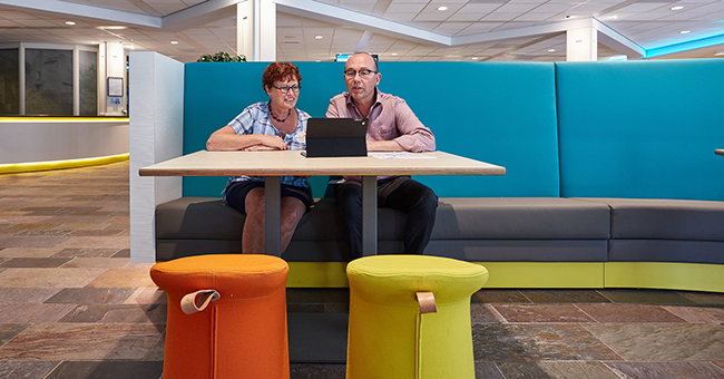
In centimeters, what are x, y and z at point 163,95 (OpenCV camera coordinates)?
(-103, -49, 282)

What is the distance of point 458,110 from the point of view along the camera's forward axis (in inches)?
125

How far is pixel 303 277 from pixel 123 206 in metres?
3.65

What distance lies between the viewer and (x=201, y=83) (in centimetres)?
315

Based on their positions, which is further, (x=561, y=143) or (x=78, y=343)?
(x=561, y=143)

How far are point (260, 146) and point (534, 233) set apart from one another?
135 cm

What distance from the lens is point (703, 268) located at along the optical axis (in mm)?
2678

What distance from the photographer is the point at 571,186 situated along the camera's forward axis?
3.20 m

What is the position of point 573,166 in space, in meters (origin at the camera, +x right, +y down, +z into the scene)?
(1.24, -0.13, 3.20)

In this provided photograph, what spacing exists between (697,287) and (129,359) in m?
2.60

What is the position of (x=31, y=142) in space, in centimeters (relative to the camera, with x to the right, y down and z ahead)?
(-561, -80, 926)

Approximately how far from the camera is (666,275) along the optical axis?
2.71 meters

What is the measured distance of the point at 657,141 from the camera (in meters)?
3.18

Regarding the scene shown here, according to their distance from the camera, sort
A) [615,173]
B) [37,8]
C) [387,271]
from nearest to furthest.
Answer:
[387,271], [615,173], [37,8]

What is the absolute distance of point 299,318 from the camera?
228cm

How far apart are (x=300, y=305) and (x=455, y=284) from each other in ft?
4.28

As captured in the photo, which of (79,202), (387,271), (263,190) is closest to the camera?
(387,271)

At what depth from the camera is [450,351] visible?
1.38 meters

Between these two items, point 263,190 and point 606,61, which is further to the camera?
point 606,61

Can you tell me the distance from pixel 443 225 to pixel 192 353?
1.48 m

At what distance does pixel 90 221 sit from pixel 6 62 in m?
12.5

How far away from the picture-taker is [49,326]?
7.25 feet

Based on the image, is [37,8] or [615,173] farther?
[37,8]
